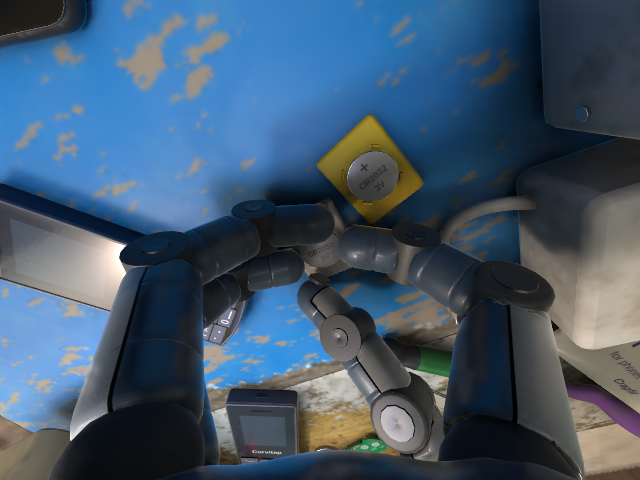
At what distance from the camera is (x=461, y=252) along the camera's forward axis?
0.091m

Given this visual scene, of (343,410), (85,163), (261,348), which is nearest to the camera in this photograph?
(85,163)

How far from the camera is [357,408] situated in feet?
0.622

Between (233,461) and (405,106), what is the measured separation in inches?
11.55

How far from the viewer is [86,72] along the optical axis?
0.310 feet

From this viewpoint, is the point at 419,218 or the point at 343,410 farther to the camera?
the point at 343,410

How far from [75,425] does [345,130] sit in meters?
0.104

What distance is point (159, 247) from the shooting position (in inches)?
2.86

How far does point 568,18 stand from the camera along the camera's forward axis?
0.071 metres

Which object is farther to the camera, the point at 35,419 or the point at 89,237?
the point at 35,419

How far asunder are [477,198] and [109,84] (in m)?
0.149

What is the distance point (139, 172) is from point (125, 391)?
0.324 ft

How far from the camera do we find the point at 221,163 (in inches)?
4.29

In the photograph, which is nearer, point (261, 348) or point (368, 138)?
point (368, 138)

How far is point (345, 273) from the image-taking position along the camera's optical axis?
13.4cm

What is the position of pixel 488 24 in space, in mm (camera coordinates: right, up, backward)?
(54, 69, -86)

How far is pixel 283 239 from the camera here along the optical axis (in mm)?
96

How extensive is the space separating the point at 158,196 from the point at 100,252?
0.118 ft

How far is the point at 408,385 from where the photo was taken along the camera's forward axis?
0.100m

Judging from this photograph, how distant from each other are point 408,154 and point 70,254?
0.151 metres

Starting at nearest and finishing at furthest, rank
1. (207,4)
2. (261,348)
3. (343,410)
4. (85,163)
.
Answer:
(207,4), (85,163), (261,348), (343,410)

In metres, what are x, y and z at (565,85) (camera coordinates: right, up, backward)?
(0.073, 0.046, -0.079)

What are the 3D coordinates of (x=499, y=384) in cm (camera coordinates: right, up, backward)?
(3.5, -2.8, -5.2)
